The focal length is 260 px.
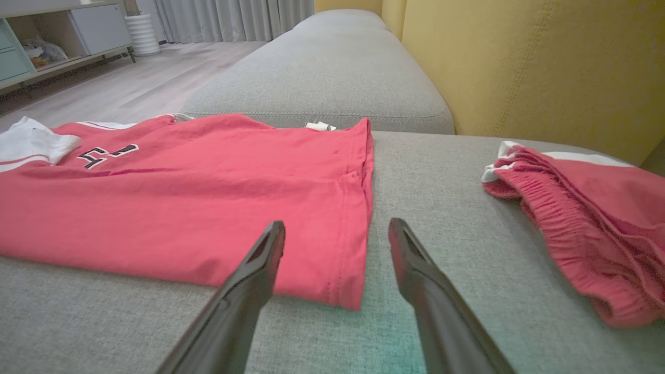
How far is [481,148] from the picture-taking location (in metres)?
0.281

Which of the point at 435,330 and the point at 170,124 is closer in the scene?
the point at 435,330

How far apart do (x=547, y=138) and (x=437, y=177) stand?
30.9cm

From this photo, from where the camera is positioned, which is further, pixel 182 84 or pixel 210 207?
pixel 182 84

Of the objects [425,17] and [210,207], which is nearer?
[210,207]

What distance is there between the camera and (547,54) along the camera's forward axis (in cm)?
33.1

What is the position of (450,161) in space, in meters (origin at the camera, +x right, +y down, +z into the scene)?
(0.112, -0.045, 0.245)

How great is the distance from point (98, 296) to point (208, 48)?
11.585ft

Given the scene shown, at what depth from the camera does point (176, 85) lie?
5.764ft

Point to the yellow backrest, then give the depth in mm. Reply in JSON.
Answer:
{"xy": [519, 62], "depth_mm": 355}

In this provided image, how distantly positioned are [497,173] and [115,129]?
397mm

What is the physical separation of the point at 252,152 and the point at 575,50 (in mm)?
428

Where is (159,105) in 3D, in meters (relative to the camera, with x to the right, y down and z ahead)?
(-1.005, -0.594, 1.457)

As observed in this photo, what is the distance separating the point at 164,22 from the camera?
3.040 m

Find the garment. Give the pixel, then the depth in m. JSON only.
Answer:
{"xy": [208, 208], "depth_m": 0.178}

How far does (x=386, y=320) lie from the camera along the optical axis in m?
0.125

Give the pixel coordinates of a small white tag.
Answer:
[319, 126]

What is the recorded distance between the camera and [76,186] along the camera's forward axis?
0.627 feet

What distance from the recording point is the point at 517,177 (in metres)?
0.167

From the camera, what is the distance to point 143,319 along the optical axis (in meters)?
0.123
